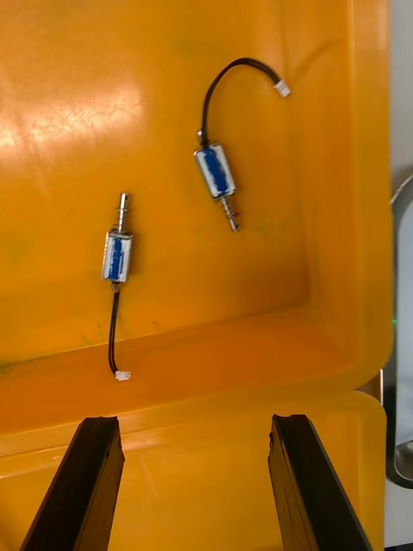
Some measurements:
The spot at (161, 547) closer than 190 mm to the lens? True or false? False.
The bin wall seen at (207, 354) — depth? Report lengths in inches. 8.4 in from the camera.
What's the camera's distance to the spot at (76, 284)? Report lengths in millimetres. Around 224 mm.
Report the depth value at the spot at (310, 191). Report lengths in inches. Looks like 7.9 in.
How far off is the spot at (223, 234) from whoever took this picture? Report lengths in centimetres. 21.6 cm.
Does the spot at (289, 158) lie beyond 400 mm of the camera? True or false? False.
